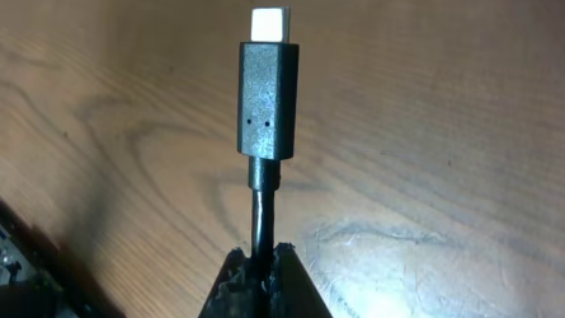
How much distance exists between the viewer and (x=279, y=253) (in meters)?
0.089

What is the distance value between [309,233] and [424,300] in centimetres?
8.0

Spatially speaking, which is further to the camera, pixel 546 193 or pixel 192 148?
pixel 192 148

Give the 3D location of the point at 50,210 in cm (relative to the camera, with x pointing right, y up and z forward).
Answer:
(-26.8, -6.0, 45.8)

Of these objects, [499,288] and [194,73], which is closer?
[499,288]

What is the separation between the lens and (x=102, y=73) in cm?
42.2

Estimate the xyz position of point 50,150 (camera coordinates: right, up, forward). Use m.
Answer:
(-0.275, 0.009, 0.466)

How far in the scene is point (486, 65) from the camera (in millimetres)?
235

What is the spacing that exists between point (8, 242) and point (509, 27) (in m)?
0.526

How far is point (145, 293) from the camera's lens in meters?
0.367

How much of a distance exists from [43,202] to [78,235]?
8.1 cm

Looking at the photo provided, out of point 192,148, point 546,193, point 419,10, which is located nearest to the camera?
point 546,193

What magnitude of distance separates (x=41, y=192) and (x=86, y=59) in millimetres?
169

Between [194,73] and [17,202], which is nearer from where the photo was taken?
[194,73]

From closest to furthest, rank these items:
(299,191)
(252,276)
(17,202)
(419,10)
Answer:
(252,276) → (419,10) → (299,191) → (17,202)

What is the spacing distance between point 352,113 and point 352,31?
56 millimetres

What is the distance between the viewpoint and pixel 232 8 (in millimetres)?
333

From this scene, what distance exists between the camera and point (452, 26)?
24.5 centimetres

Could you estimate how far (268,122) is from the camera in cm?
8.9

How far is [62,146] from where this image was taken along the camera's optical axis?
45.2cm

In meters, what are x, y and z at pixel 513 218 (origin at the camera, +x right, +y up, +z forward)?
(0.120, -0.030, 0.226)

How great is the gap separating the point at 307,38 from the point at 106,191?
25.5 centimetres

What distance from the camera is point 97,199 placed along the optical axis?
41.2cm
